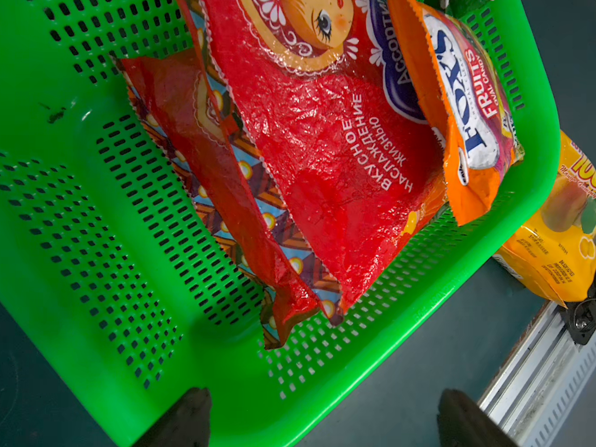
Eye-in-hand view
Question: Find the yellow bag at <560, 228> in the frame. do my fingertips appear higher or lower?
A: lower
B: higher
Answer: A: lower

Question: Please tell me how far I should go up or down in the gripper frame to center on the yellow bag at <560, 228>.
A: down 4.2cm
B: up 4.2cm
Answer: A: down 4.2cm

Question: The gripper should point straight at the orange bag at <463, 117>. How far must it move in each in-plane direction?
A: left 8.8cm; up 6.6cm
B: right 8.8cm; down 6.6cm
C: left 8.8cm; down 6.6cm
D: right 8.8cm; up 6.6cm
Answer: D: right 8.8cm; up 6.6cm

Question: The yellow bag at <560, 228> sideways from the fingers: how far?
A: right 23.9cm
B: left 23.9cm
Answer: A: right 23.9cm

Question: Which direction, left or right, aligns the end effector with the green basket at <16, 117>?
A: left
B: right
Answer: A: left

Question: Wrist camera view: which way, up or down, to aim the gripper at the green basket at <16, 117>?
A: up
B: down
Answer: A: up

